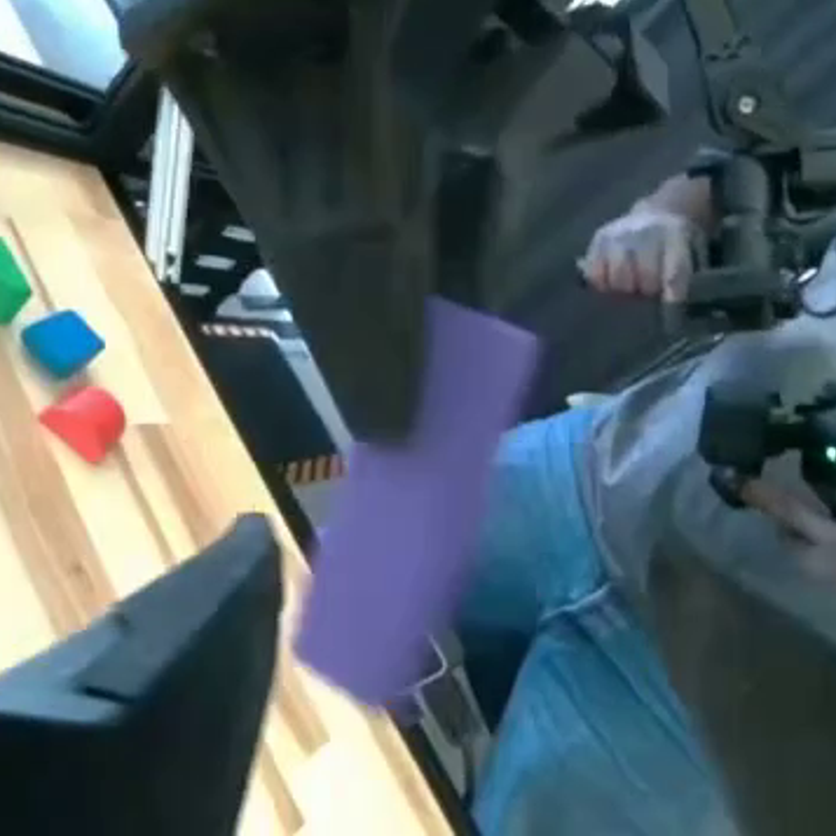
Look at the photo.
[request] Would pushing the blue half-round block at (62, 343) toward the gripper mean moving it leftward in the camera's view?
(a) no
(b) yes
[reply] (a) no
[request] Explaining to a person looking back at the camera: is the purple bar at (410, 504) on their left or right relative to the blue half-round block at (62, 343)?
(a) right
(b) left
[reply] (b) left
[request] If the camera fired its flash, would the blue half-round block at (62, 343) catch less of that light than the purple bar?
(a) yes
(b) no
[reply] (a) yes
